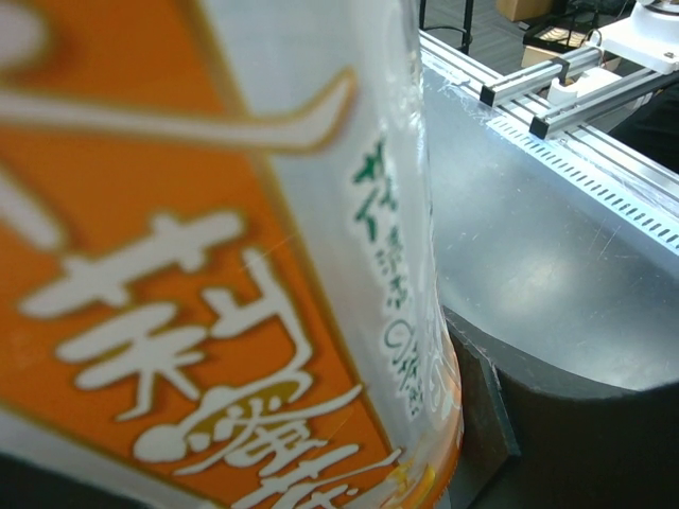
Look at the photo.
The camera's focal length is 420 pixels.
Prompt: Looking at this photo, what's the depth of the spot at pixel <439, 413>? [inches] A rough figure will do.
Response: About 3in

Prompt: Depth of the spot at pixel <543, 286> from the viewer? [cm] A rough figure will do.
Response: About 46cm

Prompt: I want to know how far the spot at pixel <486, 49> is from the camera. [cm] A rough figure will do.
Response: About 247cm

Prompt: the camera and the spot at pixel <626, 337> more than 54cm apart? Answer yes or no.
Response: No

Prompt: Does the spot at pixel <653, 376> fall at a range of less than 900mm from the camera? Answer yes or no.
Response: Yes

